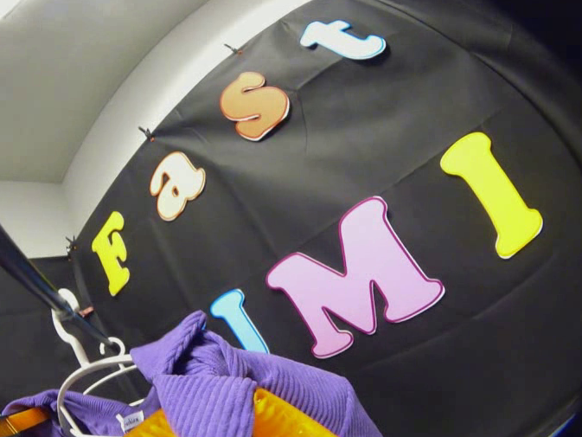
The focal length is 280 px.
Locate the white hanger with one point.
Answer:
(81,371)

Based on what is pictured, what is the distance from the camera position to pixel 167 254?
2.619 feet

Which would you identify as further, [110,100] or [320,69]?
[110,100]

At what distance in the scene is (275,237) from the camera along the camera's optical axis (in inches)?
25.76

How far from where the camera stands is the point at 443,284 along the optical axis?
1.590 feet

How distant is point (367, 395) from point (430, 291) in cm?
29.2

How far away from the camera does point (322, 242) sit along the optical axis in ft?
1.953

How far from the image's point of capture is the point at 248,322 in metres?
0.637

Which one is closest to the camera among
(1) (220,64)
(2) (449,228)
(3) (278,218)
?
(2) (449,228)

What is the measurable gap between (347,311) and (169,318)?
0.570 metres

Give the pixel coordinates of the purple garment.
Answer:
[207, 393]

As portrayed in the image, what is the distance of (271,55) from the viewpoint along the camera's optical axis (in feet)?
2.489

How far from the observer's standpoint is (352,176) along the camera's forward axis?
606 millimetres

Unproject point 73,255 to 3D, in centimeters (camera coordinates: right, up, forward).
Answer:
(-106.0, -18.2, 104.1)

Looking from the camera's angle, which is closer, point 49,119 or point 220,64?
point 220,64

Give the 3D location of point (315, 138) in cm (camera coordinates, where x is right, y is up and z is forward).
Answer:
(6.7, 22.1, 65.9)

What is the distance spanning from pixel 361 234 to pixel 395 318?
0.671 feet

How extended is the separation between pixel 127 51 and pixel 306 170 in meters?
1.961

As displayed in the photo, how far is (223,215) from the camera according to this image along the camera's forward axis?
73.0 cm
